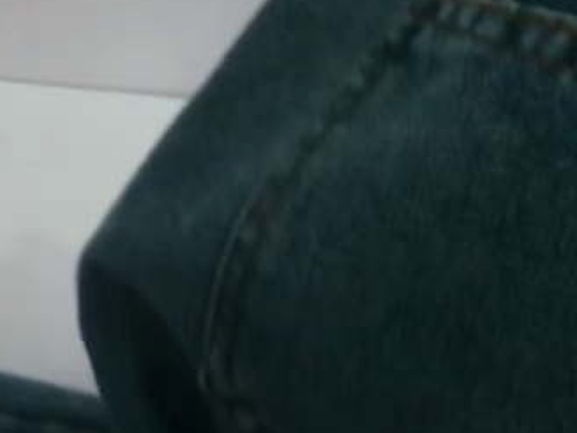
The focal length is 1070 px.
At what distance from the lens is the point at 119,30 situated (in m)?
0.53

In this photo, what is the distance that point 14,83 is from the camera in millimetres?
496

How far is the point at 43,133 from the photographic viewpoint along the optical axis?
46.3cm

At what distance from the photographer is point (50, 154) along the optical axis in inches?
17.57

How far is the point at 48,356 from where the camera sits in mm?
317

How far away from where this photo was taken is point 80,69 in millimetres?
530

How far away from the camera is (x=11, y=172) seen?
0.41 m
